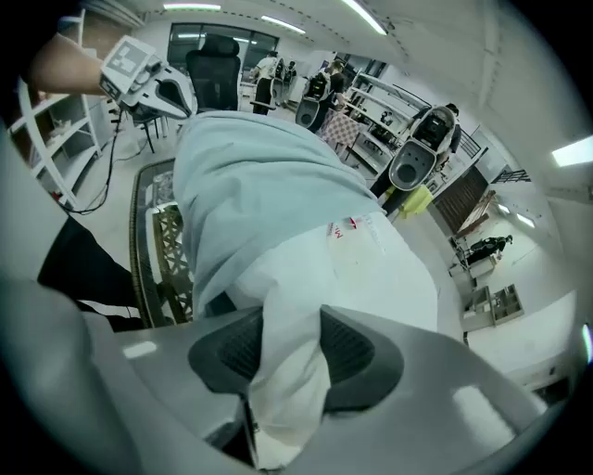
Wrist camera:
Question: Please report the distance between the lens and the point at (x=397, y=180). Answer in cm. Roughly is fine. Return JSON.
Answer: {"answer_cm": 104}

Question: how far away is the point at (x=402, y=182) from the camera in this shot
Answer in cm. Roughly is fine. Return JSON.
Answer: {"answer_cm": 101}

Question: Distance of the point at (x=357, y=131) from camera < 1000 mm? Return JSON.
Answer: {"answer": false}

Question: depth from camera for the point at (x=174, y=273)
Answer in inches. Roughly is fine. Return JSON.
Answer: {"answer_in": 8}

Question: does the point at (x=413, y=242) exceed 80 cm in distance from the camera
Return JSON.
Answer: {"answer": true}

